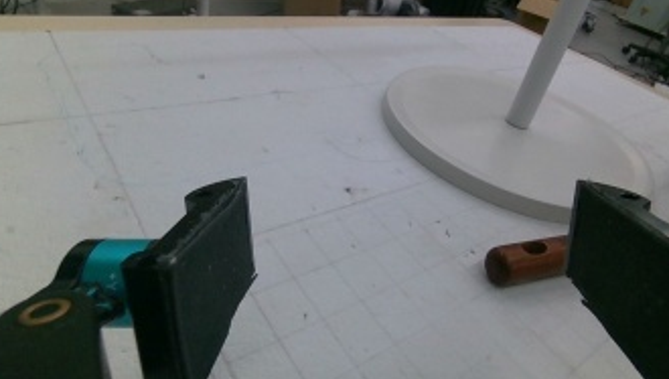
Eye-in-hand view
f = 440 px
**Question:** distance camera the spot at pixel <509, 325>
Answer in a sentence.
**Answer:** It's about 0.191 m away.

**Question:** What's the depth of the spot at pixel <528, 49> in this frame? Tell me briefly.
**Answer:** Maybe 0.564 m.

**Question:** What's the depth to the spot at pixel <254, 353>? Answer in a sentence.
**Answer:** The depth is 0.162 m.

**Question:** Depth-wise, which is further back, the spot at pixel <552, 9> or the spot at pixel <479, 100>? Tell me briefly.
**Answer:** The spot at pixel <552, 9>.

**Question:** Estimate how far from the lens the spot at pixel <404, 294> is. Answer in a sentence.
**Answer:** I'd estimate 0.195 m.

